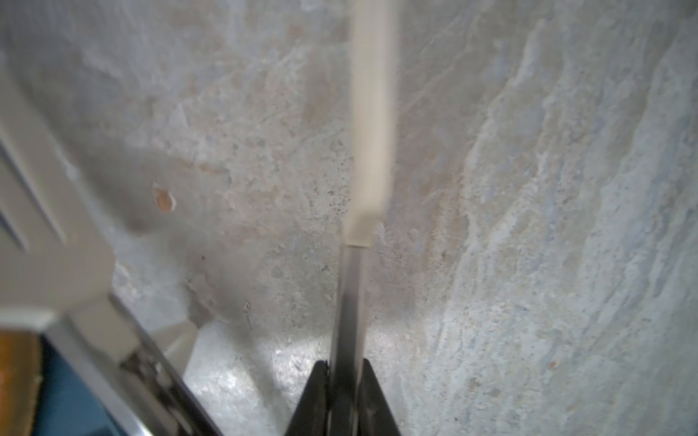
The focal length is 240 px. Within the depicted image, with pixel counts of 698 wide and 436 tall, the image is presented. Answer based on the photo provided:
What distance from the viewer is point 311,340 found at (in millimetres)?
115

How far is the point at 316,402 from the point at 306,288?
5.0 centimetres

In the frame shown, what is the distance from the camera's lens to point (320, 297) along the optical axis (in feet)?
0.368

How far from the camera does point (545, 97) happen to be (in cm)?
10.7

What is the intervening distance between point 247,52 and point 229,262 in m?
0.080

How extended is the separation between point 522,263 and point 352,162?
0.308 ft

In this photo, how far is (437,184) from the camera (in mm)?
109

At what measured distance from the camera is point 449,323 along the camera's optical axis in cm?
11.9

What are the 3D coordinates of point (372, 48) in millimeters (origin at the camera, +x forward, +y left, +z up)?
(99, -15, 71)

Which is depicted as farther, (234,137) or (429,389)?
(429,389)

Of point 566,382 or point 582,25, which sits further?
point 566,382

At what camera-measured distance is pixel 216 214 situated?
103 mm

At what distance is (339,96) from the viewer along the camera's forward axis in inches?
3.96

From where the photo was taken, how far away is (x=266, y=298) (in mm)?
110

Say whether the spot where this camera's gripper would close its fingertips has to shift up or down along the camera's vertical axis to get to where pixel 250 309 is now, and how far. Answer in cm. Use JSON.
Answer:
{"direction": "up", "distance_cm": 1.9}

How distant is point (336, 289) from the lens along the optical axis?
11.2 cm

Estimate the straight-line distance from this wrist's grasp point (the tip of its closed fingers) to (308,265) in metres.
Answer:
0.042

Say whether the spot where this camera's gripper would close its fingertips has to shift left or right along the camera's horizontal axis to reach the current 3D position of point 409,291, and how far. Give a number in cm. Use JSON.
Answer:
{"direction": "right", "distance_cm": 3.6}

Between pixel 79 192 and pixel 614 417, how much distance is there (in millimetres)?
283

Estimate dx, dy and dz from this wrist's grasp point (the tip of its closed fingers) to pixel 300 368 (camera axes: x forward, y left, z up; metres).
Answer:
(0.022, 0.016, -0.009)

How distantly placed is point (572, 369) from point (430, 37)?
0.168 meters

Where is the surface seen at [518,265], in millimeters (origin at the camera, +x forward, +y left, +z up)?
(118, -88, -14)

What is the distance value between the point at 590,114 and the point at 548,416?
0.472ft

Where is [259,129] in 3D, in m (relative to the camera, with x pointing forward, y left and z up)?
(0.100, 0.031, 0.040)
